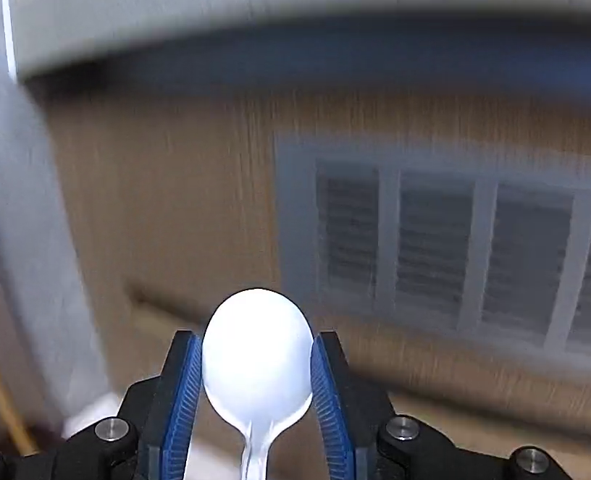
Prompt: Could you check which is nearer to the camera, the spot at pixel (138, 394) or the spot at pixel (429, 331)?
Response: The spot at pixel (138, 394).

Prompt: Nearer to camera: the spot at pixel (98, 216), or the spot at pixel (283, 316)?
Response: The spot at pixel (283, 316).

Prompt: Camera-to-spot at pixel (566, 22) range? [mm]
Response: 119 millimeters.

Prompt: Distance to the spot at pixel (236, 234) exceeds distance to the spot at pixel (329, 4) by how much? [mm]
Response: 93 millimeters.

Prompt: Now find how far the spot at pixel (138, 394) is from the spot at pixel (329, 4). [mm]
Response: 134 millimeters.

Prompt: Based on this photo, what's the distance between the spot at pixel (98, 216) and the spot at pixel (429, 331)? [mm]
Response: 235 millimeters.

